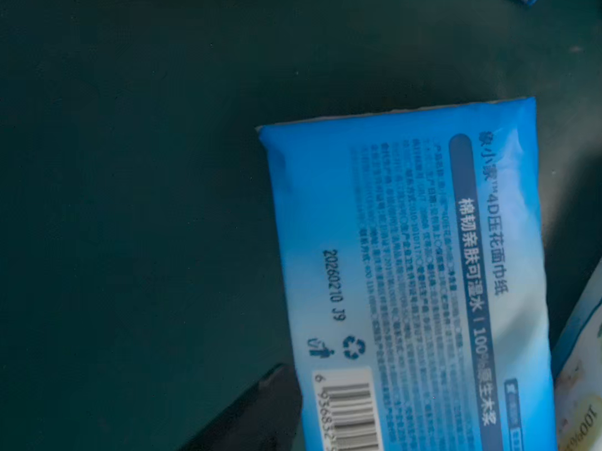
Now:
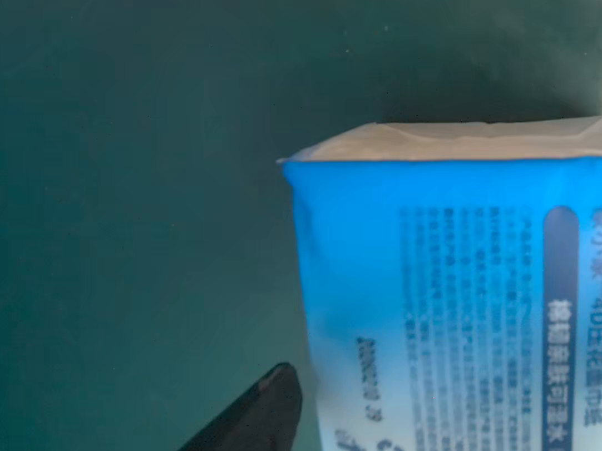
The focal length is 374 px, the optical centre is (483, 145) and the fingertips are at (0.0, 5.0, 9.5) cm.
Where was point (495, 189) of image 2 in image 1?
[414, 128]
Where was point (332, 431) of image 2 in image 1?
[304, 342]
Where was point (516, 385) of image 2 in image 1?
[444, 268]
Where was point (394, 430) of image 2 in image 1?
[355, 326]
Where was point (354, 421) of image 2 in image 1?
[323, 325]
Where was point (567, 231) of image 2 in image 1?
[465, 150]
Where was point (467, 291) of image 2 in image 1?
[402, 200]
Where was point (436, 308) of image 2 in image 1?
[381, 216]
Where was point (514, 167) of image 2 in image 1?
[431, 109]
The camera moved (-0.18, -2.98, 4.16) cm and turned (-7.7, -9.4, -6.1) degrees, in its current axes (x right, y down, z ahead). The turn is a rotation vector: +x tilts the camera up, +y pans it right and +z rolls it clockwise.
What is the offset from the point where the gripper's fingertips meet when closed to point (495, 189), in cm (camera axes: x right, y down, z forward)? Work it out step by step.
In image 1: (414, 128)
Lens distortion: small
Corrected for the turn = (414, 128) rotated by (7.7, 9.4, 6.1) degrees = (480, 74)
Shift in y = 74 - 189 = -115 px
Pixels from centre = 74 - 145 = -71 px
Depth = (focal length · move down - pixels from centre · move ahead) / shift = (374 · (-2.98) - (-71) · 4.16) / (-115) = (-1114.52 - (-295.36)) / (-115) = -819.16 / (-115) = 7.1 cm
Right of the camera = (x - centre x) · depth / focal length = (495 - 483) · 7.1 / 374 = 0.2 cm
Down from the camera = (y - centre y) · depth / focal length = (189 - 145) · 7.1 / 374 = 0.8 cm
Offset = (right, down, depth) - fingertips = (0.2, 0.8, 7.1) - (0.0, 5.0, 9.5) = (0.2, -4.2, -2.4) cm
Would closing now pinch that exact spot? no
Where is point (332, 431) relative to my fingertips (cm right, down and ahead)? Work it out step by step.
In image 1: (304, 342)
Lens distortion: small
Corrected for the turn = (304, 342) rotated by (7.7, 9.4, 6.1) degrees = (367, 257)
Shift in y = 257 - 431 = -174 px
Pixels from centre = 257 - 145 = 112 px
Depth = (focal length · move down - pixels from centre · move ahead) / shift = (374 · (-2.98) - 112 · 4.16) / (-174) = (-1114.52 - 465.92) / (-174) = -1580.44 / (-174) = 9.1 cm
Right of the camera ≈ -3.7 cm
Down from the camera ≈ 6.5 cm
Offset = (right, down, depth) - fingertips = (-3.7, 6.5, 9.1) - (0.0, 5.0, 9.5) = (-3.7, 1.5, -0.4) cm
Would closing now pinch that exact spot? maybe
